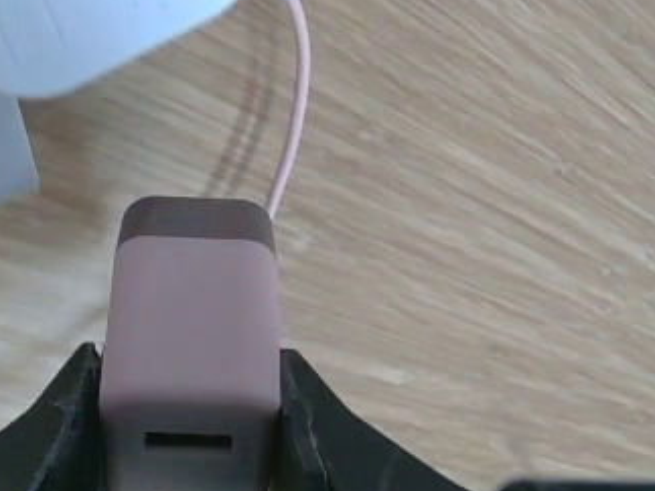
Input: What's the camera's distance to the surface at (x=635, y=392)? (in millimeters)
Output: 331 millimeters
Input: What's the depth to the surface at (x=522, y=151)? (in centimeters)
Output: 25 centimeters
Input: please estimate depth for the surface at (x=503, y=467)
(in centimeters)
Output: 30 centimeters
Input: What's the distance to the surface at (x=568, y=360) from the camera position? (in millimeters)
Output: 298 millimeters
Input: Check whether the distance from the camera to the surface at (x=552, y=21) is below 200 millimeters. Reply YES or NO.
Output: NO
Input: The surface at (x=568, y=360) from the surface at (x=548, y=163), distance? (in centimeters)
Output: 8 centimeters
